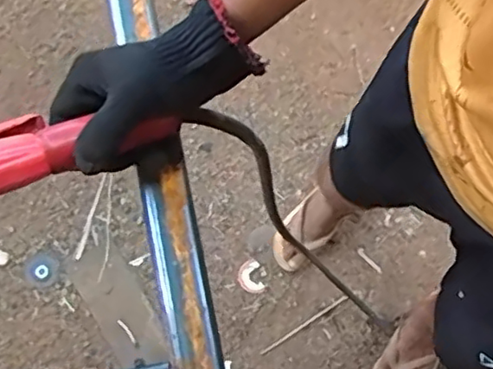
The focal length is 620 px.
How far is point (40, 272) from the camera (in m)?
1.41
